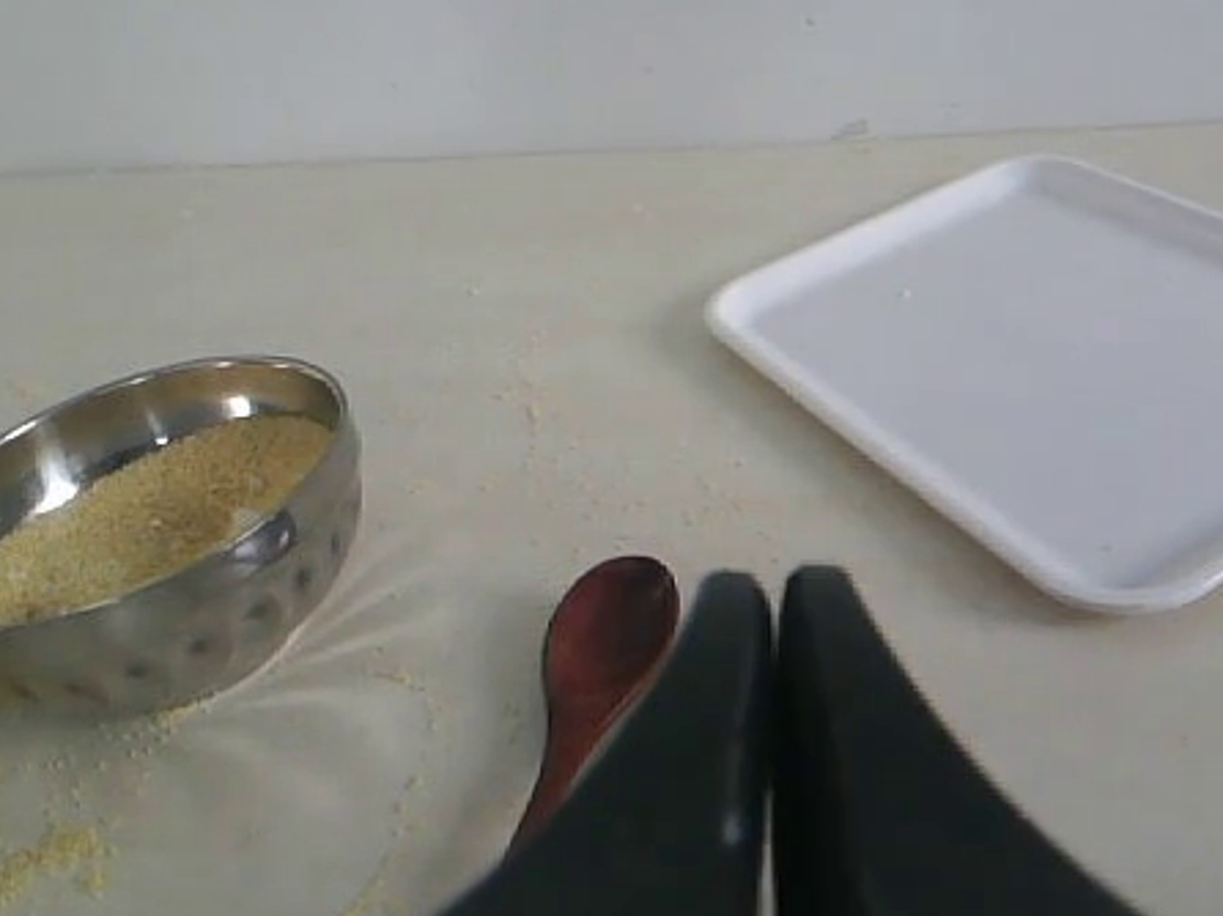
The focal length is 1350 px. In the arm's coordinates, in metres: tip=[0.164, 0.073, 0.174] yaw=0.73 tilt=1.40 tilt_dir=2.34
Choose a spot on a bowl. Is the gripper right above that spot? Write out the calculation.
Bowl: pixel (204, 623)
Spot straight below the gripper: below the image
Error right in the image ≈ -0.194 m
Error up in the image ≈ 0.197 m
Image right, in the arm's axes = (cos(yaw), sin(yaw)) = (cos(0.73), sin(0.73)) = (0.745, 0.667)
Image up, in the arm's axes = (-sin(yaw), cos(yaw)) = (-0.667, 0.745)
Move = error right × image right + error up × image up = -0.194 × (0.745, 0.667) + 0.197 × (-0.667, 0.745) = (-0.276, 0.017) m
Target = tip + move = (0.164, 0.073) + (-0.276, 0.017) = (-0.112, 0.090) m
Length of the move = √((-0.276)² + 0.017²) = 0.277 m
Lined up (within 0.02 m)? 0.277 ≥ 0.02, so no
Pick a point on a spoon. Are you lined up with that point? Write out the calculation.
Spoon: pixel (612, 623)
Spot straight below the gripper: below the image
Error right in the image ≈ -0.086 m
Error up in the image ≈ 0.213 m
Image right, in the arm's axes = (cos(yaw), sin(yaw)) = (cos(0.73), sin(0.73)) = (0.745, 0.667)
Image up, in the arm's axes = (-sin(yaw), cos(yaw)) = (-0.667, 0.745)
Move = error right × image right + error up × image up = -0.086 × (0.745, 0.667) + 0.213 × (-0.667, 0.745) = (-0.206, 0.101) m
Target = tip + move = (0.164, 0.073) + (-0.206, 0.101) = (-0.042, 0.174) m
Length of the move = √((-0.206)² + 0.101²) = 0.229 m
Lined up (within 0.02 m)? 0.229 ≥ 0.02, so no
